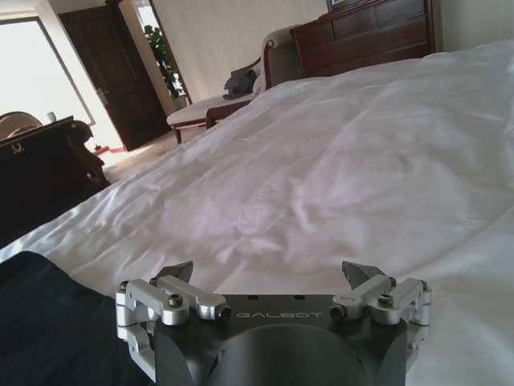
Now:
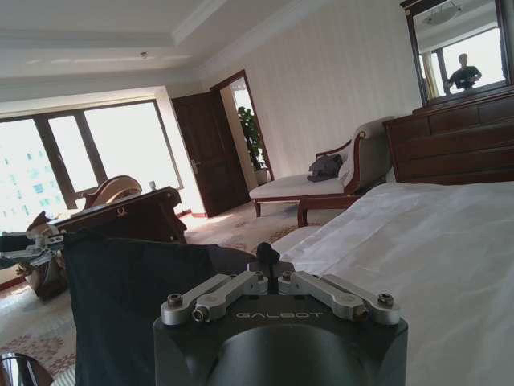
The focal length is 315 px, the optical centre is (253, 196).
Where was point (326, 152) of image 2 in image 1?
[240, 69]
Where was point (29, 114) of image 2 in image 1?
out of view
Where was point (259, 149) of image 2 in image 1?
[175, 75]
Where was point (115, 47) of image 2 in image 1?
out of view
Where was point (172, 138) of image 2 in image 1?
[70, 66]
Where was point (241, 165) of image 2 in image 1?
[156, 92]
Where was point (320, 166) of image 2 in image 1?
[234, 83]
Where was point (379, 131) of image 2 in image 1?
[288, 40]
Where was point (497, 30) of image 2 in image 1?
out of view
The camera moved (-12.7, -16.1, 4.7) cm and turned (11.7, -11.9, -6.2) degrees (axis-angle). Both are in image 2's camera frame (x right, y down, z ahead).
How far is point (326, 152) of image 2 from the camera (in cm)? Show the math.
Same point in image 1: (240, 69)
Lens distortion: small
Without the rotation = (240, 69) rotated by (-11.7, 11.9, 6.2) degrees = (315, 140)
Parallax in y = 140 − 152 = -12 px
Pixels from centre = 140 − 196 = -56 px
Depth = (focal length × move down − pixels from centre × move ahead) / parallax = (315 × (-16.1) − (-56) × 4.7) / (-12) = (-5071.5 − (-263.2)) / (-12) = -4808.3 / (-12) = 400.7 cm
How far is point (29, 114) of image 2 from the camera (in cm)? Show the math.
Same point in image 1: out of view, so can't triangulate
Depth by eye ≈ 458.1 cm
